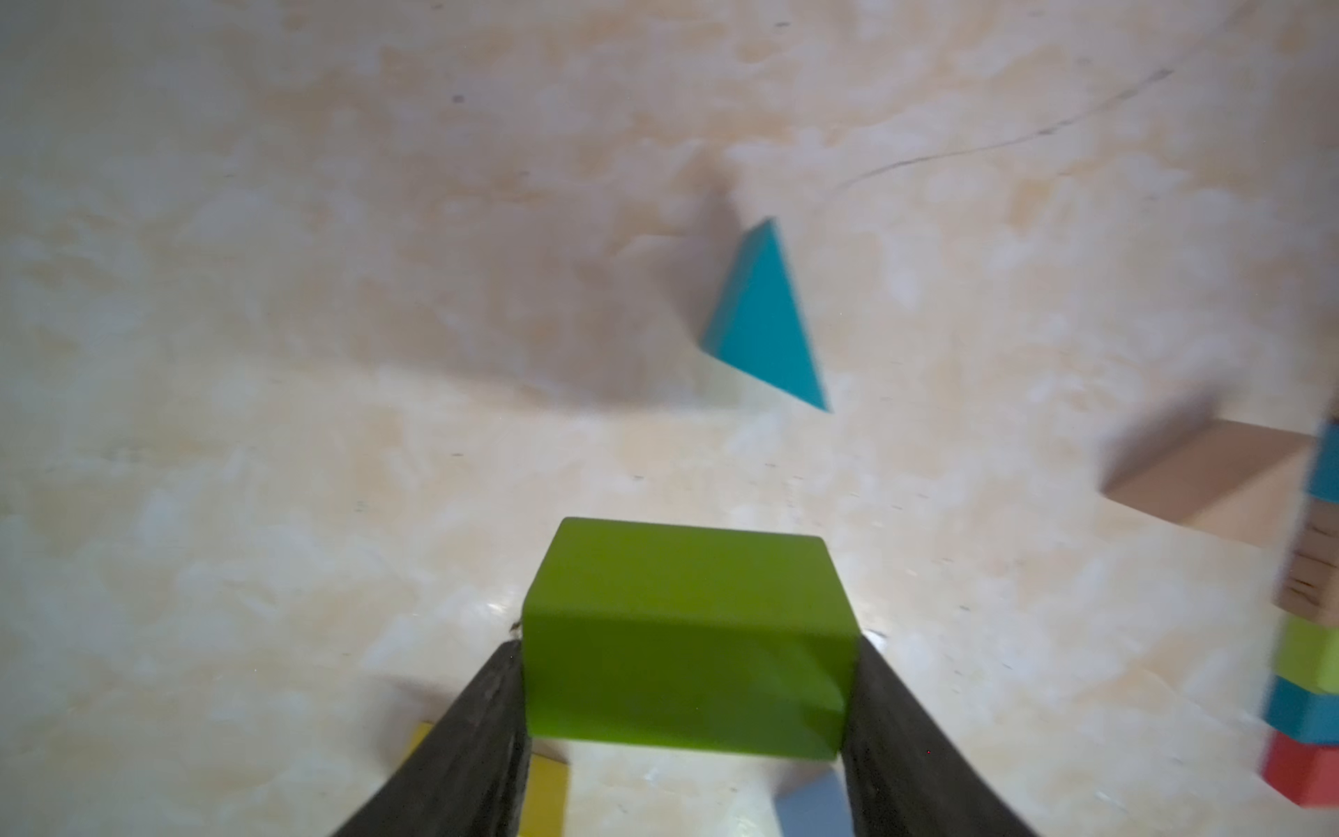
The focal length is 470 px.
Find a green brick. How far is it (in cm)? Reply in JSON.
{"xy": [694, 632], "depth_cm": 8.1}
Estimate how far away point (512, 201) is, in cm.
14.7
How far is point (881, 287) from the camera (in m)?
0.17
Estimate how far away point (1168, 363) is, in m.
0.18
